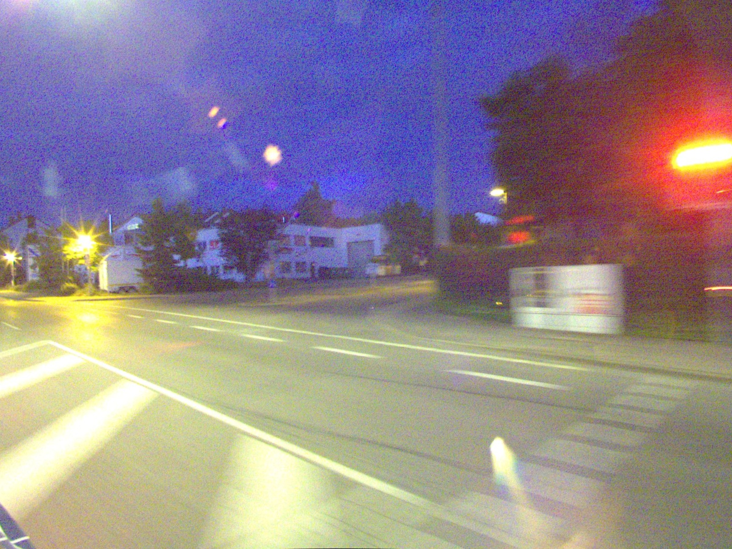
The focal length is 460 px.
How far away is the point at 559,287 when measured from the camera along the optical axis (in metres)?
10.8

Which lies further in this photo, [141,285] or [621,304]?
[141,285]

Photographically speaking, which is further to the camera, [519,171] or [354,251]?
[354,251]

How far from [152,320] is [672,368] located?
51.4ft

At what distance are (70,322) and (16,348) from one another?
686 centimetres

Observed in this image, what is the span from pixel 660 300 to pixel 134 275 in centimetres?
3427

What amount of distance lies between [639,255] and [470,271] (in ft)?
15.4

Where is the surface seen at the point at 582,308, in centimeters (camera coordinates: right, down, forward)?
(474, 72, 1028)

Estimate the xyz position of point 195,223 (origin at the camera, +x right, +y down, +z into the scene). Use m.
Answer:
(-12.58, -3.61, 33.06)

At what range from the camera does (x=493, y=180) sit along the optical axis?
2057 cm

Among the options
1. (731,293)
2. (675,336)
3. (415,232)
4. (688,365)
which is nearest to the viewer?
(688,365)

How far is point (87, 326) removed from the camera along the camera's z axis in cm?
1473

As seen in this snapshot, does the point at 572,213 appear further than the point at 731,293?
Yes

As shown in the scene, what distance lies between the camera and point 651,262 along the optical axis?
958cm

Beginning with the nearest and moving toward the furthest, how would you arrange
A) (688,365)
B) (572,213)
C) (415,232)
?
(688,365) → (572,213) → (415,232)

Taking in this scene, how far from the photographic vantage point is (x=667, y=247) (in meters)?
9.35

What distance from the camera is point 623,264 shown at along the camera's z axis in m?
9.92

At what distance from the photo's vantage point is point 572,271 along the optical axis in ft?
34.2

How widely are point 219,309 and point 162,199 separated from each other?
15.7m

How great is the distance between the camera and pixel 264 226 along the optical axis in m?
35.1

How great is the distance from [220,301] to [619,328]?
2185 centimetres

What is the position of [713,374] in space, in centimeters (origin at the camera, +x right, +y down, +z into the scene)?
(476, 133, 651)

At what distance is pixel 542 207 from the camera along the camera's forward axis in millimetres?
22157
